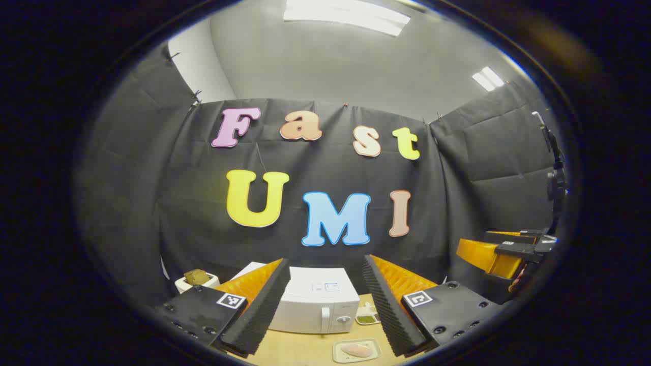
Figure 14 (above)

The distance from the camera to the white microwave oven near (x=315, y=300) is 15 in.
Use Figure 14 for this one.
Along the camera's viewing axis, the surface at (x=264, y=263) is 28 in out.
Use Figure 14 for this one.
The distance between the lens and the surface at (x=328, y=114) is 41 in.
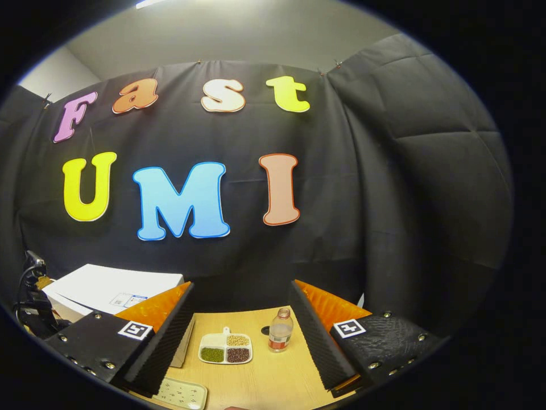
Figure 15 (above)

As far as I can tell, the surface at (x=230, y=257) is 25 in from the camera.
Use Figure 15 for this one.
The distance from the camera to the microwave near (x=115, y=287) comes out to 12 in.
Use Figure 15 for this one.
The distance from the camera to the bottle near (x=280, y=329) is 14 in.
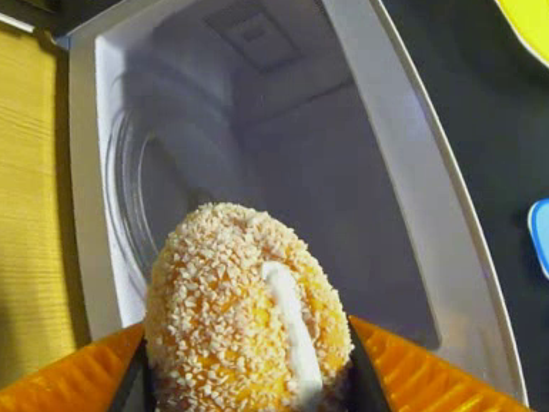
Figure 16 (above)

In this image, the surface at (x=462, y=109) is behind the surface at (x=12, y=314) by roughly 12 in.
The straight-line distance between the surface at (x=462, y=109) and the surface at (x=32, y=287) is 20 in.
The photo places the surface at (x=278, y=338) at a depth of 5 in.
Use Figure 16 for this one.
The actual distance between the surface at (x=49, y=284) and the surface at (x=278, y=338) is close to 8 in.
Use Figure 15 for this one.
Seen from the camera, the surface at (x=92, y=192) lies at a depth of 18 in.
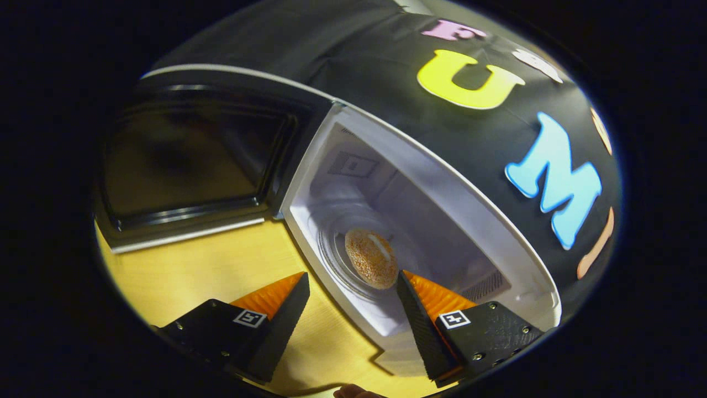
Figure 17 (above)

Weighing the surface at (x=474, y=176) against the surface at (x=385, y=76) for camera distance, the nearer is the surface at (x=474, y=176).
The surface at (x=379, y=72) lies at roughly 22 in from the camera.
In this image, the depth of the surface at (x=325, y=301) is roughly 10 in.
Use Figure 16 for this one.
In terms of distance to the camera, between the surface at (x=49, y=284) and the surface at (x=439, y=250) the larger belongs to the surface at (x=49, y=284).
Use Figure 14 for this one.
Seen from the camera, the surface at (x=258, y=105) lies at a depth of 38 in.
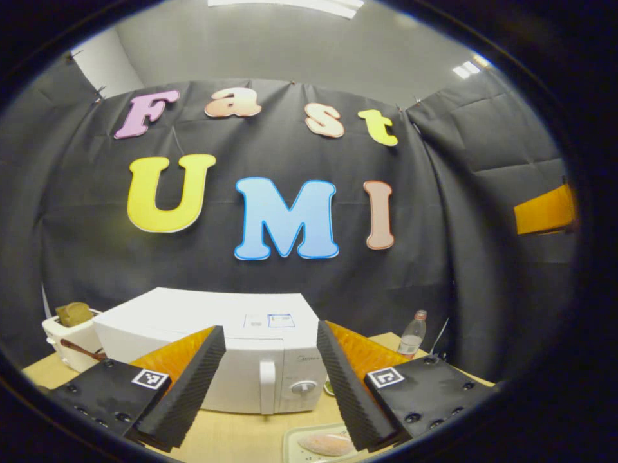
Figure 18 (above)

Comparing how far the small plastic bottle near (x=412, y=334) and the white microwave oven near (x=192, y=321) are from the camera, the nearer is the white microwave oven.
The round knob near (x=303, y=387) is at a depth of 10 in.
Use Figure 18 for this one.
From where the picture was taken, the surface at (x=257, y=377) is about 10 in away.
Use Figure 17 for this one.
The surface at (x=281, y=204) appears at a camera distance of 13 in.
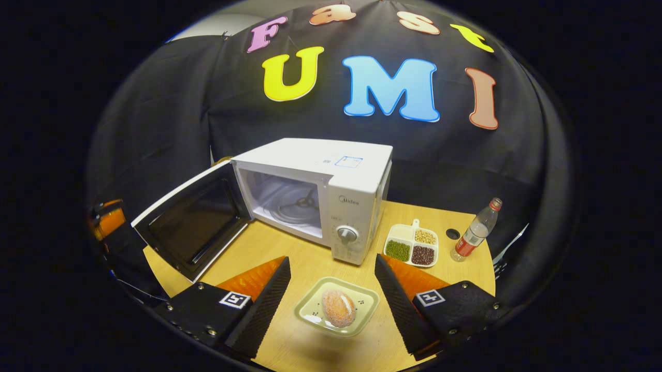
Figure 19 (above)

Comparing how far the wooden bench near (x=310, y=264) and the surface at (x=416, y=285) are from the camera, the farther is the wooden bench near (x=310, y=264).
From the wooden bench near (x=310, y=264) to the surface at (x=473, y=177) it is 27 in.
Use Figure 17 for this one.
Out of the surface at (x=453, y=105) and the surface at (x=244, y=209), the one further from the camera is the surface at (x=453, y=105).
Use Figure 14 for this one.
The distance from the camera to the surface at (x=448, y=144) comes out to 38 in.
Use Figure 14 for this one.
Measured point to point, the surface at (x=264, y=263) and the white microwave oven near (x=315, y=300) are 18 in apart.
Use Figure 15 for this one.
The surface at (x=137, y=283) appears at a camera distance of 14 in.
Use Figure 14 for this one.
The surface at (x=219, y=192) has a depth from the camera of 30 in.
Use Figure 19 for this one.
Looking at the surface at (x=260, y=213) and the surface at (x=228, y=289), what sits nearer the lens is the surface at (x=228, y=289).
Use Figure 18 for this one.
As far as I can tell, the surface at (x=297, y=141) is 31 in from the camera.
